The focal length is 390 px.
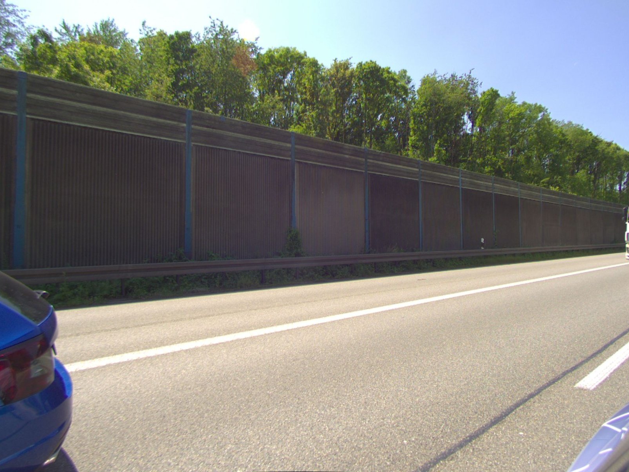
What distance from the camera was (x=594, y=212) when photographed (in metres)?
37.9

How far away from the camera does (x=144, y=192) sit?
1053cm

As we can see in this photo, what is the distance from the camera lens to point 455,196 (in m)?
21.4

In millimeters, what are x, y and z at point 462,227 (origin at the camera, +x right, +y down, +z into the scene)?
(8220, -477, 21906)

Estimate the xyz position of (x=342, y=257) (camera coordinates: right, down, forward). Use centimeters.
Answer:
(95, 70, 1350)

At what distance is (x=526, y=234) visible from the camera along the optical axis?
27.4 metres

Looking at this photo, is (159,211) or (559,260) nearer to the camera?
(159,211)

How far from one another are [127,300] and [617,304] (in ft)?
34.7

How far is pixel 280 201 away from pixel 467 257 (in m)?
11.4

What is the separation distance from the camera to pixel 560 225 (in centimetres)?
3188

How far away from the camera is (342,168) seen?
15759mm

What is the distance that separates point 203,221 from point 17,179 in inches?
182

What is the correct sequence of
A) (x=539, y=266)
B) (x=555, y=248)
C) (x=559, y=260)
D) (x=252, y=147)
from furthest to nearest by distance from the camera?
1. (x=555, y=248)
2. (x=559, y=260)
3. (x=539, y=266)
4. (x=252, y=147)

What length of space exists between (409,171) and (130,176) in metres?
12.8

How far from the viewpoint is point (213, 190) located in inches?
467

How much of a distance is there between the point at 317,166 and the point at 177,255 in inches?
250

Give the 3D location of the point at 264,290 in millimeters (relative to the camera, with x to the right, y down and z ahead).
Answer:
(-1301, 1343, 10044)

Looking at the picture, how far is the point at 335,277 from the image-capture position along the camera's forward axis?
13195 millimetres

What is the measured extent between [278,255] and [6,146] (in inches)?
309

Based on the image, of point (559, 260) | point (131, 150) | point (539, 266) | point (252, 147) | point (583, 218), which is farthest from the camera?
point (583, 218)

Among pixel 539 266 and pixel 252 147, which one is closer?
pixel 252 147

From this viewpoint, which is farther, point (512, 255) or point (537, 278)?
point (512, 255)

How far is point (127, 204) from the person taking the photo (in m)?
10.2
